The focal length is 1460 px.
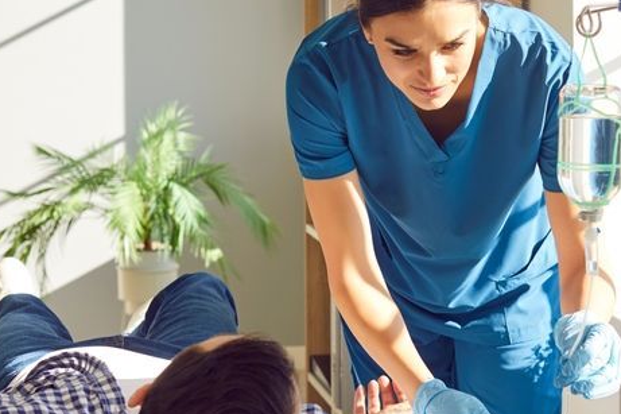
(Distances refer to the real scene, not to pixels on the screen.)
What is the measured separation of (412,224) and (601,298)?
0.31 meters

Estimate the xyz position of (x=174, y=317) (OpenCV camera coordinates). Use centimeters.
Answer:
(-26, 21, 285)

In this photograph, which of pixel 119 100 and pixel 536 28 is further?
pixel 119 100

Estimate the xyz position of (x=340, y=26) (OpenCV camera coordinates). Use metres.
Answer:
(0.04, -0.26, 2.11)

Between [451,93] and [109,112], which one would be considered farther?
[109,112]

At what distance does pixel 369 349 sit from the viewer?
2.06 m

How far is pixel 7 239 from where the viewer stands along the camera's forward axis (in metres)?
5.29

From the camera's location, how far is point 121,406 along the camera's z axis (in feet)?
6.68

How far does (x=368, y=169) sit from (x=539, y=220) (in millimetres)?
267

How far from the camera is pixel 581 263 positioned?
2055 mm

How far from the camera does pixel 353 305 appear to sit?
81.1 inches

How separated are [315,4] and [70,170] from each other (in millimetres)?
1920

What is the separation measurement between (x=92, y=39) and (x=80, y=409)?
3528 mm

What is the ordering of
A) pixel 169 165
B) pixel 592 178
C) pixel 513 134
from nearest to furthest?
1. pixel 592 178
2. pixel 513 134
3. pixel 169 165

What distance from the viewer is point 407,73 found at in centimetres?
188

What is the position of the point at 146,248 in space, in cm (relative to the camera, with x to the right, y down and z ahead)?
(-54, 14, 482)

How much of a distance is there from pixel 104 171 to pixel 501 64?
306 cm

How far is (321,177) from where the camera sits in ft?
6.89

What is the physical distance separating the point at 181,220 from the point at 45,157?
30.3 inches

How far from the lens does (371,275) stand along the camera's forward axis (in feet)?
6.81

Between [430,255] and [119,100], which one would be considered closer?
[430,255]

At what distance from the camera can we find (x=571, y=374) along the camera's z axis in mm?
1783

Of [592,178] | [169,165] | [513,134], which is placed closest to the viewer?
[592,178]
